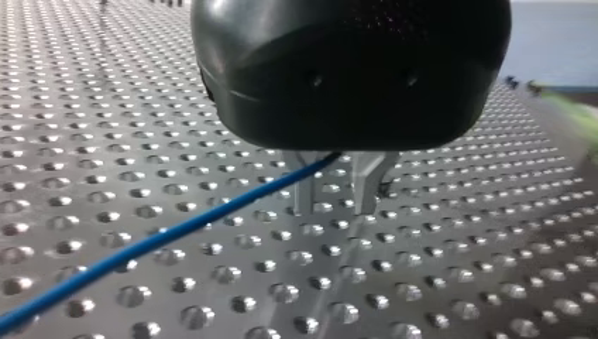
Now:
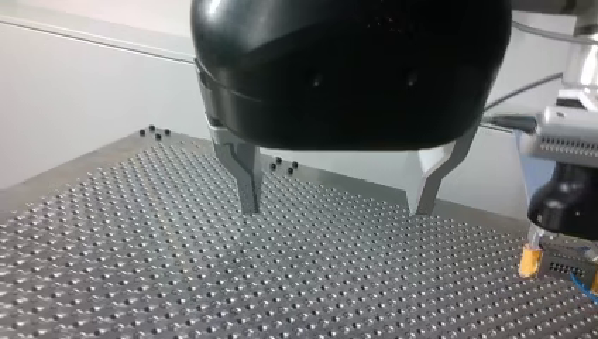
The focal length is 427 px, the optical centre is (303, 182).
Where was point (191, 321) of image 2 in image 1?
out of view
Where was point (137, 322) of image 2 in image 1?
out of view
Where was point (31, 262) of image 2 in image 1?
out of view
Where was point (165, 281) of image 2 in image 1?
out of view
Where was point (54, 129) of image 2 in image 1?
out of view
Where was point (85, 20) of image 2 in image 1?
out of view
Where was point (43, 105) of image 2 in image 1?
out of view
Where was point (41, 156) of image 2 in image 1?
out of view
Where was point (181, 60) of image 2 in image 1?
out of view
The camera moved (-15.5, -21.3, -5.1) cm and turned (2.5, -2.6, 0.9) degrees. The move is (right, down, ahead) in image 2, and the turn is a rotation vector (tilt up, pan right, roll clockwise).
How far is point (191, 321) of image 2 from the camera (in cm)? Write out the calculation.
Match in image 1: out of view, so can't triangulate
Estimated depth ~ 37.8 cm
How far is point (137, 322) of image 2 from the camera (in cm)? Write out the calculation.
Match in image 1: out of view, so can't triangulate
Estimated depth ~ 36.7 cm
